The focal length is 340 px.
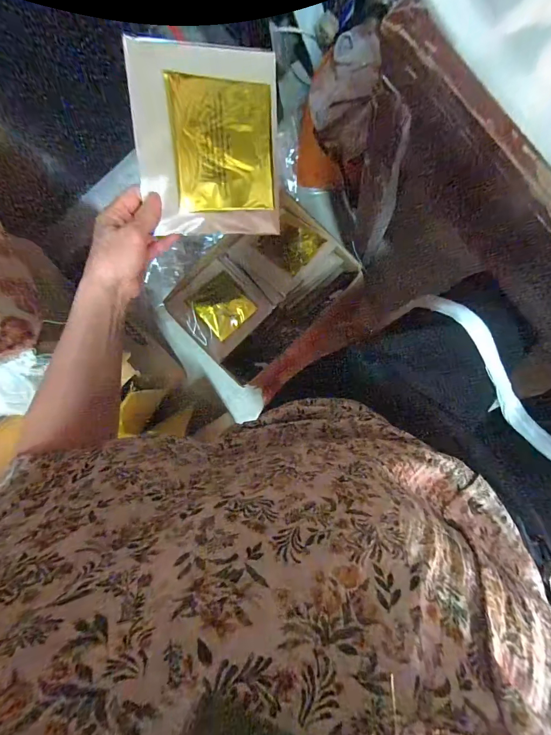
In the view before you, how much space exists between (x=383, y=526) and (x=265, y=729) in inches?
4.15

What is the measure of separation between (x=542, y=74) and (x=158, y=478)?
1.638 feet

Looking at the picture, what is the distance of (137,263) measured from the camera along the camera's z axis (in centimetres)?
37.7

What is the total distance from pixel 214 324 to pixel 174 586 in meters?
0.647

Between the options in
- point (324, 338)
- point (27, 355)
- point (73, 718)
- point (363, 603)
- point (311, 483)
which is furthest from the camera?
point (324, 338)

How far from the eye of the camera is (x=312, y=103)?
81.8 centimetres

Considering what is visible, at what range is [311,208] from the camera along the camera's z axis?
1.012 metres

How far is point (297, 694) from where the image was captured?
0.123 m

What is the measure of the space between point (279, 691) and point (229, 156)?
1.544 ft

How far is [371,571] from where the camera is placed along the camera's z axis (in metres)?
0.169

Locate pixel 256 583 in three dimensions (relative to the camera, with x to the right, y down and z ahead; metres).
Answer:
(-0.009, 0.098, 0.153)

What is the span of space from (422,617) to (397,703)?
0.130 ft

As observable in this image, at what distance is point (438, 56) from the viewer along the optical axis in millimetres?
272

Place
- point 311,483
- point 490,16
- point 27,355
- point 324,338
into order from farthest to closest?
point 324,338, point 27,355, point 490,16, point 311,483

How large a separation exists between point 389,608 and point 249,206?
42.4cm

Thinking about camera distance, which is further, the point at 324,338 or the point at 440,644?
the point at 324,338

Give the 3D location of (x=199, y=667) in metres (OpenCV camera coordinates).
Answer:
(-0.027, 0.108, 0.121)

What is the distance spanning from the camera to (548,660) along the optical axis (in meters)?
0.183

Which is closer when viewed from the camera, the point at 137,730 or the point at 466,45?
the point at 137,730

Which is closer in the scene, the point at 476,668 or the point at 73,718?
the point at 73,718

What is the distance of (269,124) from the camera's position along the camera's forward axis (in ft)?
1.336

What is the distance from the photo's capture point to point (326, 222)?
101.9cm

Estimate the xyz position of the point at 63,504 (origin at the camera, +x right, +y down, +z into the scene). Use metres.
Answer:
(-0.135, 0.087, 0.213)
